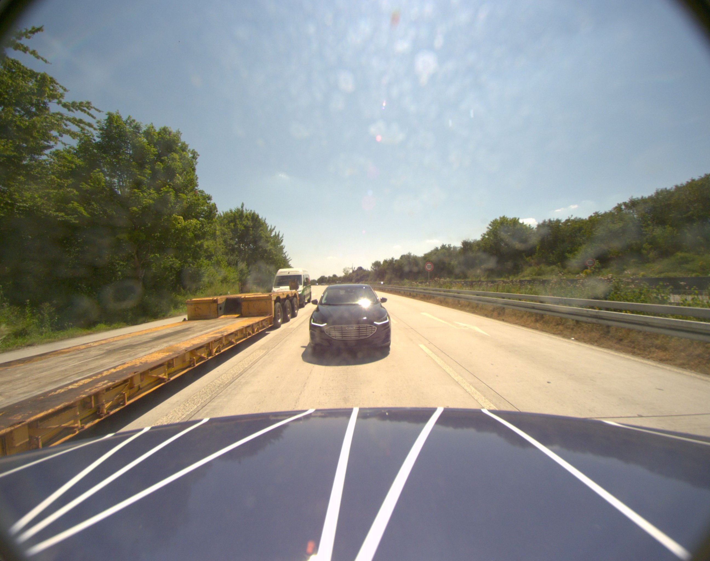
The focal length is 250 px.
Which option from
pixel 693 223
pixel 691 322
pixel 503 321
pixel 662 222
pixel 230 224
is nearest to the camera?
pixel 691 322

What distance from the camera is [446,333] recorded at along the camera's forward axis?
24.6 feet

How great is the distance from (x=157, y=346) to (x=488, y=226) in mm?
41761

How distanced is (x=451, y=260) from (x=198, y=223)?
147 ft

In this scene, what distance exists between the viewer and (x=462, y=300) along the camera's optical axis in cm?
1273

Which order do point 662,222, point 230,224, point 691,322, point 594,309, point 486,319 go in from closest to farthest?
1. point 691,322
2. point 594,309
3. point 486,319
4. point 662,222
5. point 230,224

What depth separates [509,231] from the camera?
35017mm

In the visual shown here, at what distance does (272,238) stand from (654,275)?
142ft

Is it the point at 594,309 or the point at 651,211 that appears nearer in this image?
the point at 594,309

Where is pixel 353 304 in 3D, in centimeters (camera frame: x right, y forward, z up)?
(-7, 708, -61)

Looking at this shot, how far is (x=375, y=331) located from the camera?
4.97 m

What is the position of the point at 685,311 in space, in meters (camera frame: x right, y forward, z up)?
(7.09, 5.36, -0.60)

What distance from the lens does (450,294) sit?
16606 mm

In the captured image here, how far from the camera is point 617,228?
2124 cm

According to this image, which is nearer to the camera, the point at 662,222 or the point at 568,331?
the point at 568,331

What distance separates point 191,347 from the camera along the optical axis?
15.3ft

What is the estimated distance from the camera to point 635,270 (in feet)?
60.8

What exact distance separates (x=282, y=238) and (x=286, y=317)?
3648 centimetres

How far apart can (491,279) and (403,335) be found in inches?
1256

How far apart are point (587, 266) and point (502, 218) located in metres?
17.3

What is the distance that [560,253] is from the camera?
88.4 feet

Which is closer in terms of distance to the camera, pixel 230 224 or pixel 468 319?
pixel 468 319

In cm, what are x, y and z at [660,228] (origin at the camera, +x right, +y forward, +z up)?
(2239, 1836, 403)
